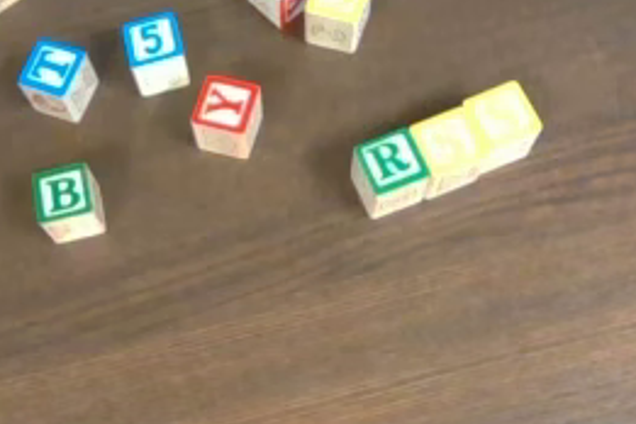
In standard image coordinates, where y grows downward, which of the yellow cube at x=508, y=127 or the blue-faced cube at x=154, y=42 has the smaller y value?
the blue-faced cube

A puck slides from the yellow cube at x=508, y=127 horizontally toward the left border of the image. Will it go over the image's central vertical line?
yes

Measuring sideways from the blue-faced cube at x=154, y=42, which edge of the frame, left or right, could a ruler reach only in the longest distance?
right

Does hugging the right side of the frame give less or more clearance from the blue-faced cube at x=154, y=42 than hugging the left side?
more

